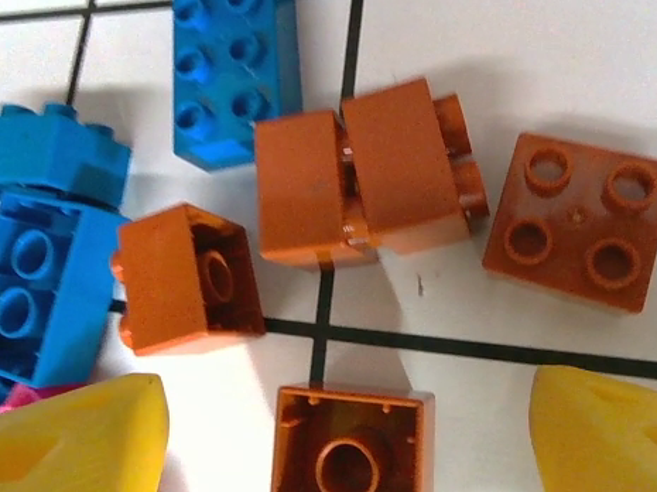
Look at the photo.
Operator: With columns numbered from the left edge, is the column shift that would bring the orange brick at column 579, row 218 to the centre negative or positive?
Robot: negative
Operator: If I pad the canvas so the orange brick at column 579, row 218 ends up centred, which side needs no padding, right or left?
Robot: left
